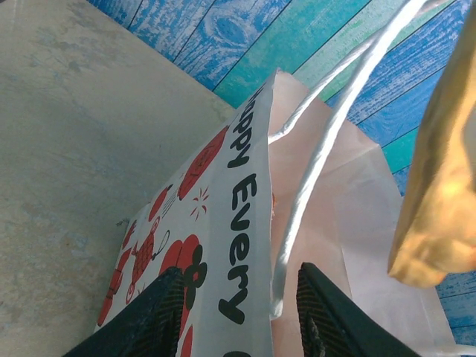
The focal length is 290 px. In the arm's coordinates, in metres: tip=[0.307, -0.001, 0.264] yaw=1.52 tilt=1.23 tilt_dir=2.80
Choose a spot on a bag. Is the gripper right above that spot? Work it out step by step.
Bag: at (204, 226)
Where the gripper would land: (63, 355)
Gap right in the image ≈ 0.009 m
Gap up in the image ≈ 0.041 m
Image right, in the arm's axes = (cos(yaw), sin(yaw)) = (cos(1.52), sin(1.52)) = (0.051, 0.999)
Image up, in the arm's axes = (-sin(yaw), cos(yaw)) = (-0.999, 0.051)
Move = gap right · image right + gap up · image up = 0.009 · (0.051, 0.999) + 0.041 · (-0.999, 0.051) = (-0.041, 0.011) m
Target = tip + move = (0.307, -0.001) + (-0.041, 0.011) = (0.266, 0.010) m
Length of the move = √((-0.041)² + 0.011²) = 0.042 m
Lined up (within 0.02 m)? 0.042 ≥ 0.02, so no
